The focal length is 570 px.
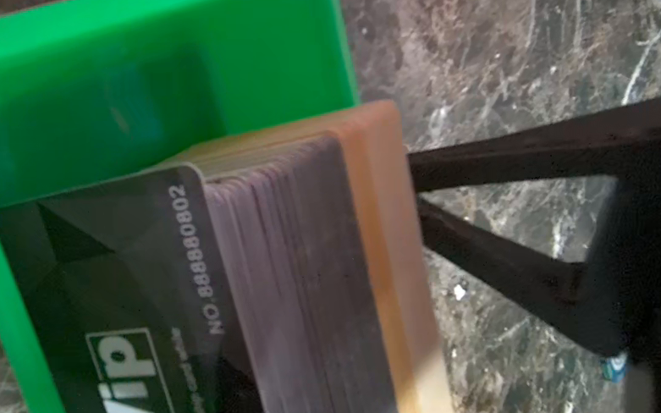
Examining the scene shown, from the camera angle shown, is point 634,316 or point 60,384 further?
point 634,316

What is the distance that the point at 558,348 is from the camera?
341 millimetres

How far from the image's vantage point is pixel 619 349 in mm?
180

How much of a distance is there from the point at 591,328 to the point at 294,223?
0.343 feet

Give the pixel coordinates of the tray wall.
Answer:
[137, 5]

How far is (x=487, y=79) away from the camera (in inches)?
11.00

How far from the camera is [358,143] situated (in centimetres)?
12.7

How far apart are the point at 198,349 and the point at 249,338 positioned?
10mm

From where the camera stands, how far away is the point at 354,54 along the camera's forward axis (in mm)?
207

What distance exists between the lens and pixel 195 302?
3.98 inches

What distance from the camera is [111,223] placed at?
99 mm

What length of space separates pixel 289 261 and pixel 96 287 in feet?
0.12

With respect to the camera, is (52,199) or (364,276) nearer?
(52,199)

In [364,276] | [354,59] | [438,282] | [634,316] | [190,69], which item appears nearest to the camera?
[364,276]

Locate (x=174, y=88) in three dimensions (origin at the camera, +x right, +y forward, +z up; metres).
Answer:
(-0.042, 0.147, 0.030)

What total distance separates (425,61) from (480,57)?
43 millimetres

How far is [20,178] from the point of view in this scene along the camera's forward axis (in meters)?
0.12

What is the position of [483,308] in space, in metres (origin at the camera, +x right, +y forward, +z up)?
(0.063, 0.280, -0.042)
